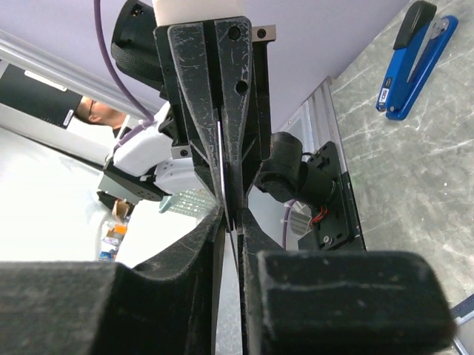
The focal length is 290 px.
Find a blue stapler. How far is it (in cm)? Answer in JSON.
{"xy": [424, 36], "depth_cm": 38.2}
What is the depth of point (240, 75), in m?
0.17
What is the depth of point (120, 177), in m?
0.48
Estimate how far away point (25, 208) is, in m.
2.61
